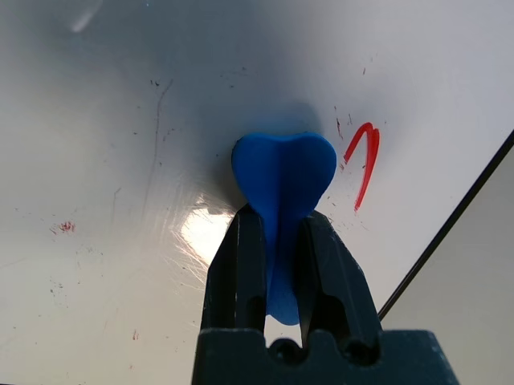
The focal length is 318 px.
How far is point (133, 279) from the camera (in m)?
0.137
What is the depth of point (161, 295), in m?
0.144
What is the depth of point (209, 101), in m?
0.108
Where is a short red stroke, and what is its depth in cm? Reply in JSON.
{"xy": [371, 159], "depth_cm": 12.6}
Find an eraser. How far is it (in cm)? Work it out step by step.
Pixel: (283, 181)
Edge pixels: (284, 135), (284, 324)
Apparent span = 324 − 135 = 189 px
Physical span ≈ 6.9 cm
Depth = focal length × physical span / apparent span = 318 × 6.9 / 189 = 11.6 cm
